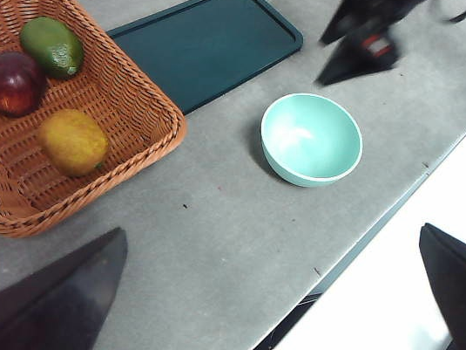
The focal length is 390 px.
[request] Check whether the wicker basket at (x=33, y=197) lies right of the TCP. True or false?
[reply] false
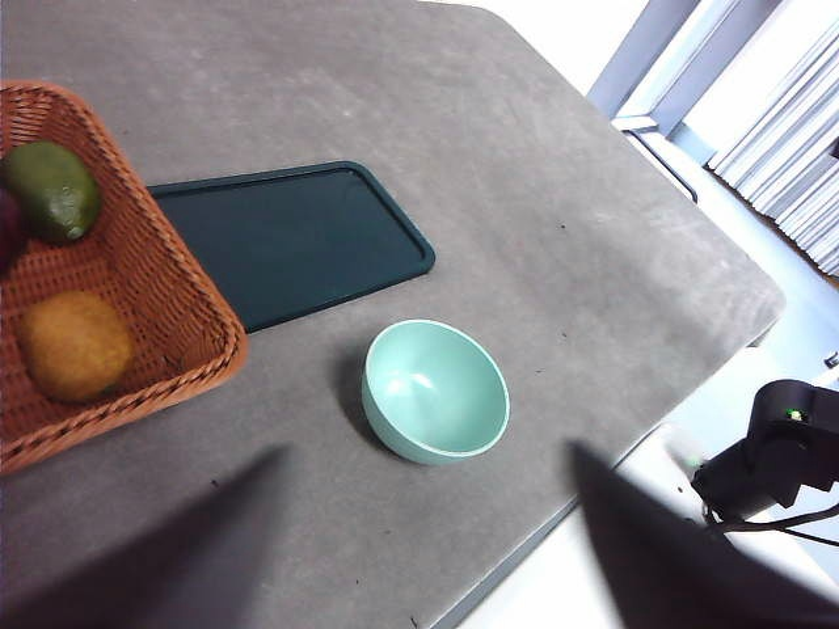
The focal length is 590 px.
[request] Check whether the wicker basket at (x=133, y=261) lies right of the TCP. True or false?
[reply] false
